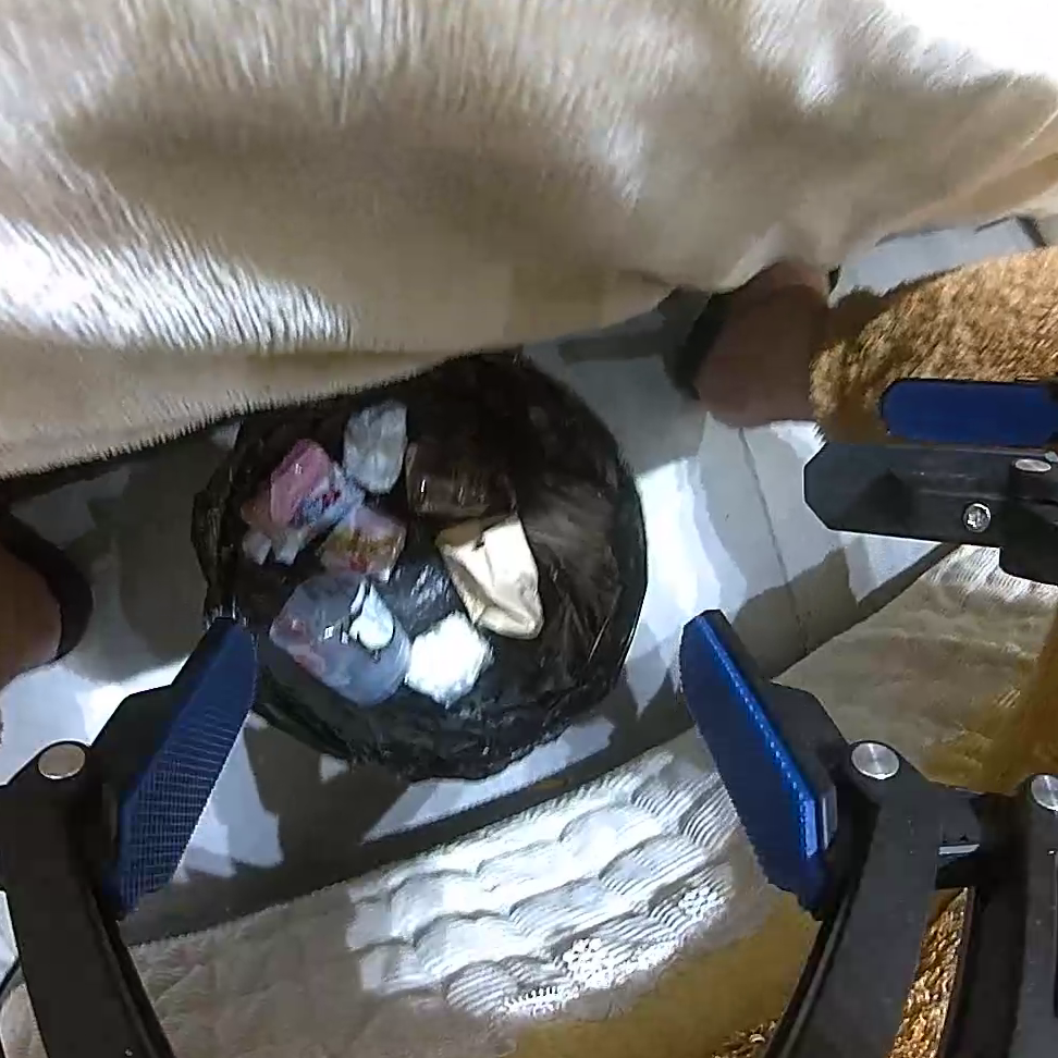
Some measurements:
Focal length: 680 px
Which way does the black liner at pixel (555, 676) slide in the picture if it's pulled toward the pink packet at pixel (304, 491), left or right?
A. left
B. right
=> A
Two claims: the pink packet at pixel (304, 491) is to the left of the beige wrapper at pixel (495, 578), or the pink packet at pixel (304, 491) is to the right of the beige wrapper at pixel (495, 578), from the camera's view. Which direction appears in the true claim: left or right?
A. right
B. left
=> B
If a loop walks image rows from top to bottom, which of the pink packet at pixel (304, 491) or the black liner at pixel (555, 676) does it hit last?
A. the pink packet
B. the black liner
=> B
